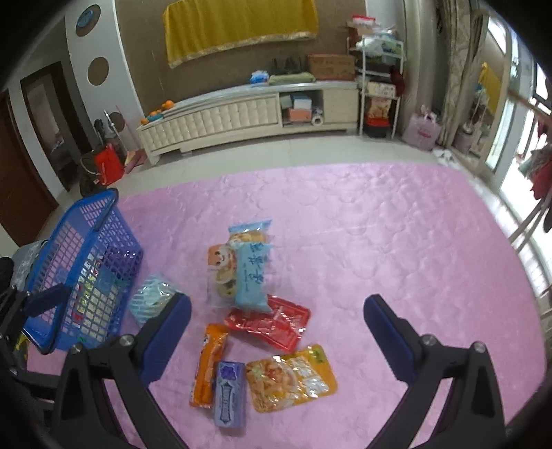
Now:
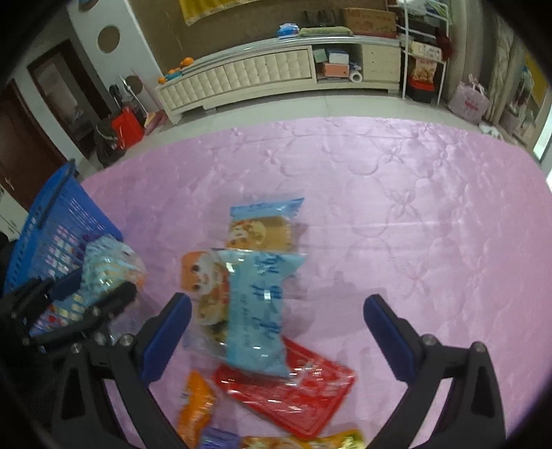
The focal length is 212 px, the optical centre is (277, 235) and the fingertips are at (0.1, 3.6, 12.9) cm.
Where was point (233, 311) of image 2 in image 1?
[238, 273]
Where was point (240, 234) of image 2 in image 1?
[237, 240]
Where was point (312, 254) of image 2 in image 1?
[277, 250]
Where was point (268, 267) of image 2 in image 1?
[256, 248]
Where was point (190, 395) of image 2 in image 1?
[208, 337]
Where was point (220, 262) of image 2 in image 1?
[231, 248]
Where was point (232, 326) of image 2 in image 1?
[238, 281]
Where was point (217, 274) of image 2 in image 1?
[229, 254]
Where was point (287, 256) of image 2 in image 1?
[265, 244]
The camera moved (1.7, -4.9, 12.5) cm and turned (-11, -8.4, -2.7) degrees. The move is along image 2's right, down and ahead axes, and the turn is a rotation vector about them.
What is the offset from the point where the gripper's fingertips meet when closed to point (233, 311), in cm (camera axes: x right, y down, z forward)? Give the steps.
In image 1: (238, 273)
Lens distortion: small
Without the rotation = (238, 273) rotated by (11, 8.4, 2.7) degrees = (269, 230)
Parallax in y = 230 - 311 = -81 px
Pixels from centre = 230 - 235 = -5 px
Depth = (focal length · move down - pixels from centre · move ahead) / parallax = (212 · (-4.9) - (-5) · 12.5) / (-81) = (-1038.8 - (-62.5)) / (-81) = -976.3 / (-81) = 12.1 cm
Right of the camera ≈ -2.7 cm
Down from the camera ≈ 4.7 cm
From the fingertips = (right, down, depth) - fingertips = (-2.7, 4.7, 12.1) - (0.1, 3.6, 12.9) = (-2.8, 1.1, -0.8) cm
Between the fingers? maybe
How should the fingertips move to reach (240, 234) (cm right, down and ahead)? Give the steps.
In image 1: (237, 240)
Lens distortion: small
Without the rotation = (237, 240) rotated by (11, 8.4, 2.7) degrees = (269, 198)
Parallax in y = 198 - 234 = -36 px
Pixels from centre = 198 - 235 = -37 px
Depth = (focal length · move down - pixels from centre · move ahead) / parallax = (212 · (-4.9) - (-37) · 12.5) / (-36) = (-1038.8 - (-462.5)) / (-36) = -576.3 / (-36) = 16.0 cm
Right of the camera = (x - centre x) · depth / focal length = (240 - 277) · 16.0 / 212 = -2.8 cm
Down from the camera = (y - centre y) · depth / focal length = (234 - 235) · 16.0 / 212 = -0.1 cm
From the fingertips = (right, down, depth) - fingertips = (-2.8, -0.1, 16.0) - (0.1, 3.6, 12.9) = (-2.9, -3.7, 3.1) cm
Between the fingers? no
